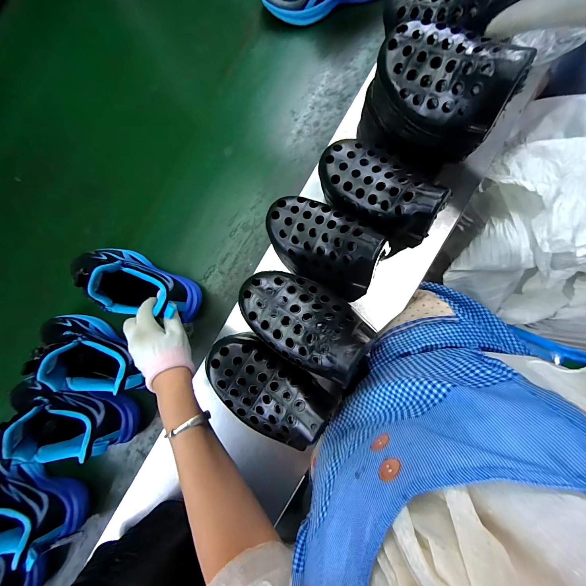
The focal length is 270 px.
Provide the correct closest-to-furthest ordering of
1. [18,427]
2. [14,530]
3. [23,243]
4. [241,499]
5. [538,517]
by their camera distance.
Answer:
[538,517] → [241,499] → [18,427] → [14,530] → [23,243]

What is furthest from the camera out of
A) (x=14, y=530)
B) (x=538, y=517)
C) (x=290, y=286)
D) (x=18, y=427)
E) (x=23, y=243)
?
(x=23, y=243)

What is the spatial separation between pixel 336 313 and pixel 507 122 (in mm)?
429

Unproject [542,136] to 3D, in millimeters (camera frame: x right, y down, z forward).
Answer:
(476, -299, 519)

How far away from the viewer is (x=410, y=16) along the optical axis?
29.4 cm

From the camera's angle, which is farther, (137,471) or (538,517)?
(137,471)

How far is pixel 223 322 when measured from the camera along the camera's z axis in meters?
0.47

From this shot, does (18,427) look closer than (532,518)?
No

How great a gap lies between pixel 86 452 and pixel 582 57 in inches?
42.77

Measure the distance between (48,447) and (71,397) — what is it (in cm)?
7.5

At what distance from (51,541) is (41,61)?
3.225ft

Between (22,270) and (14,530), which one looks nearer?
(14,530)

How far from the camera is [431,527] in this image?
14.0cm

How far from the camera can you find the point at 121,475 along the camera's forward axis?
1.654 feet

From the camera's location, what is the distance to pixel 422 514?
5.93 inches

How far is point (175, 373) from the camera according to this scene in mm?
341

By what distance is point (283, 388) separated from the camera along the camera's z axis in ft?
0.92

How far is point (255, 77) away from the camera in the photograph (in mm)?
510

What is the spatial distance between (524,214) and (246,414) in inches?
21.05

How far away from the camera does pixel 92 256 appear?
0.47 metres

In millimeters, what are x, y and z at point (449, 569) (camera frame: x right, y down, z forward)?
(69, 122, 120)

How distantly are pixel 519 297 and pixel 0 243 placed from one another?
1217 millimetres

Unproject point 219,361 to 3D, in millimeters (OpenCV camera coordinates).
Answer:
(-79, 73, 292)
